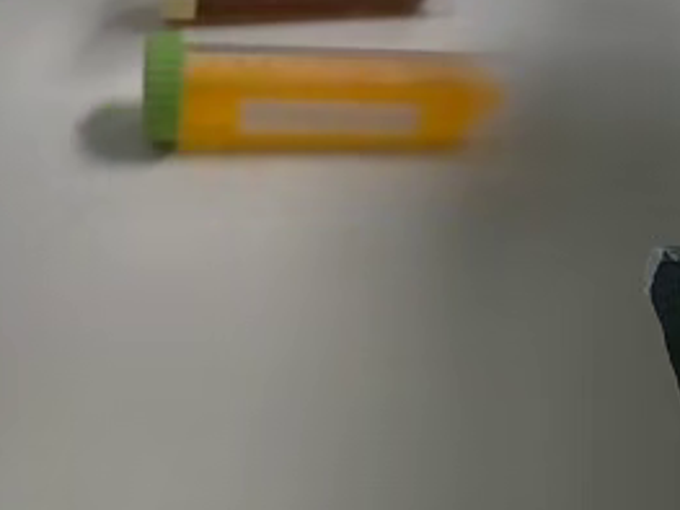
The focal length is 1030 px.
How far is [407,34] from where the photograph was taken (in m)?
0.342

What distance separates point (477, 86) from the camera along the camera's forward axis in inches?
11.20

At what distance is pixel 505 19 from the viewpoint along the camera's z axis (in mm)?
356

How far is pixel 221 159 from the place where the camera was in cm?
28.2

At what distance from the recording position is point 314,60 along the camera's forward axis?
10.73 inches

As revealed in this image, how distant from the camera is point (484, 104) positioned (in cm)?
28.8

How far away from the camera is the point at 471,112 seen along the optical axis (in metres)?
0.288

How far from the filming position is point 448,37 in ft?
1.131

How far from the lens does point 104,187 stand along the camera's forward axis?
0.268m
